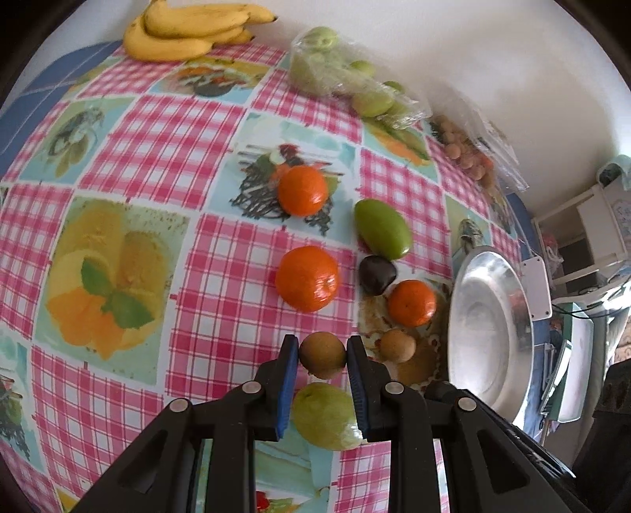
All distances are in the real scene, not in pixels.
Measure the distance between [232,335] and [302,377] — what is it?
0.177 feet

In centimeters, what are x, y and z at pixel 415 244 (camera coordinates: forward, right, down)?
(22.9, 9.7, -3.4)

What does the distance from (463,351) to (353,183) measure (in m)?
0.21

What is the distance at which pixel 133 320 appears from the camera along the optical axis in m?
0.12

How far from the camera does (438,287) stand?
8.95 inches

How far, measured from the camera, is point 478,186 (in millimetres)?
346

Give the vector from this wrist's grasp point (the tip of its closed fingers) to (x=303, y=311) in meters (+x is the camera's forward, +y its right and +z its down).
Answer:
(0.020, -0.010, -0.014)

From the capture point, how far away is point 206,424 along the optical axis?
63 mm

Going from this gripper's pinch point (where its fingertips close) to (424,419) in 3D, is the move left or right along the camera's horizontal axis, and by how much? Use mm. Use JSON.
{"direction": "right", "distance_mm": 32}

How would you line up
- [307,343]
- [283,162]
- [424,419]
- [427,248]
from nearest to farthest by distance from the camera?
[424,419] → [307,343] → [283,162] → [427,248]

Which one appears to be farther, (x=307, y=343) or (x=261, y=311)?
(x=261, y=311)

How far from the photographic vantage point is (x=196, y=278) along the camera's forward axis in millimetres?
143

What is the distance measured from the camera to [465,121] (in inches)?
10.11

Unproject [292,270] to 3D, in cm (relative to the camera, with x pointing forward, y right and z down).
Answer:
(13.8, -1.6, -0.4)

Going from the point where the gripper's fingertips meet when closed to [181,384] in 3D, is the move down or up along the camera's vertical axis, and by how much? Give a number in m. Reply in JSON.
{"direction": "down", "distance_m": 0.031}

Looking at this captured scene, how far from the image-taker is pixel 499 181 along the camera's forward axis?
33.1cm

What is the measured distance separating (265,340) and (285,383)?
7.1cm

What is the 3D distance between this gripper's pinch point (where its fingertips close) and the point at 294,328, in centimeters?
3.5

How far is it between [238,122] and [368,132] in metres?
0.15

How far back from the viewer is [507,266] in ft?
0.83

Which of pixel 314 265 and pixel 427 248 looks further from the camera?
pixel 427 248

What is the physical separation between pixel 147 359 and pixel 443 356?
0.25 m

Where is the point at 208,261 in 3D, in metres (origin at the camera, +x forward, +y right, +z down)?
(0.149, -0.074, -0.011)

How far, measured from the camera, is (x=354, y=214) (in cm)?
19.0

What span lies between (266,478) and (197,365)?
92 millimetres

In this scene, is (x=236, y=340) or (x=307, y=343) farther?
(x=236, y=340)

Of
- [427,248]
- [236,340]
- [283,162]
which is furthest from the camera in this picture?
[427,248]
